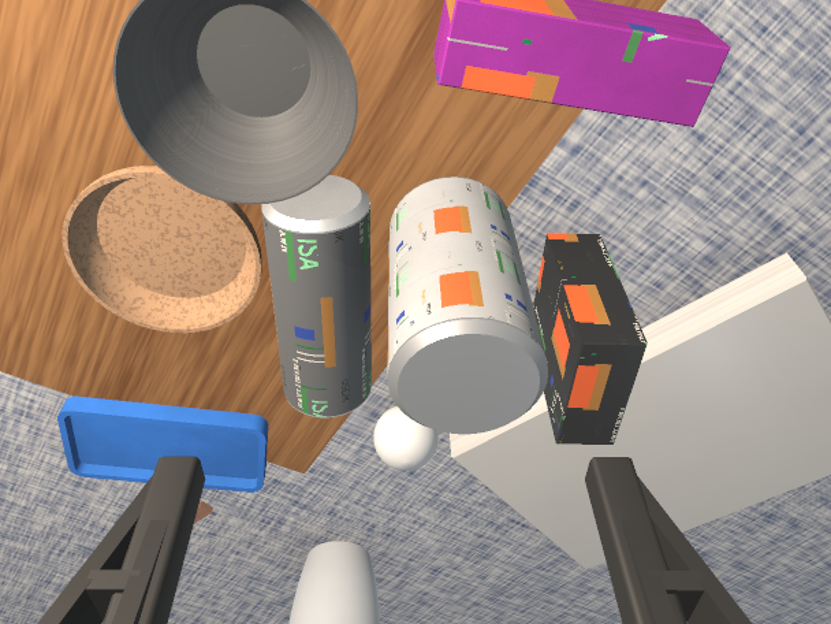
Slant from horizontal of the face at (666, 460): 0°
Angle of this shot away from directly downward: 39°
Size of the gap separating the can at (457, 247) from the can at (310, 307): 0.010 meters
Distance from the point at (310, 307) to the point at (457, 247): 0.085 meters
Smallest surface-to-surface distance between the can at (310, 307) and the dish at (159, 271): 0.005 meters
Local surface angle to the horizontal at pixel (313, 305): 3°
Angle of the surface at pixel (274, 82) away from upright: 90°
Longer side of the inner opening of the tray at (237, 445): 0.129 meters
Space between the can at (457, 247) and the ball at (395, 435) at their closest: 0.098 meters
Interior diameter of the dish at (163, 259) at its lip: 0.097 meters
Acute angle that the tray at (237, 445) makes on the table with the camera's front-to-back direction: 79°
